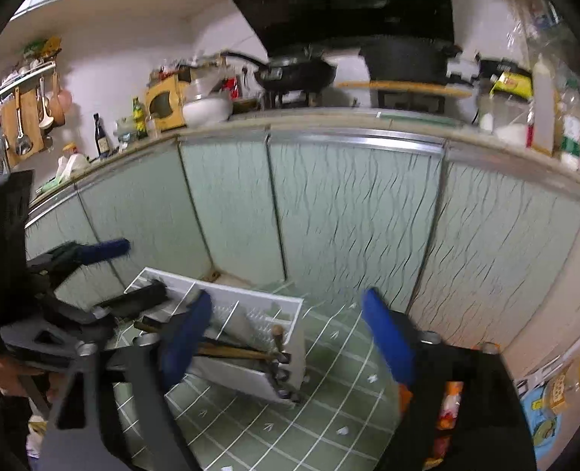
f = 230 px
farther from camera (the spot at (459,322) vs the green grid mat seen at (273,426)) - The spot at (459,322)
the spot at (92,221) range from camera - 65 cm
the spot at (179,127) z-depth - 113 cm
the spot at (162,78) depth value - 101 cm
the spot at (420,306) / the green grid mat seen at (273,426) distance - 60 cm
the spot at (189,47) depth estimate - 125 cm
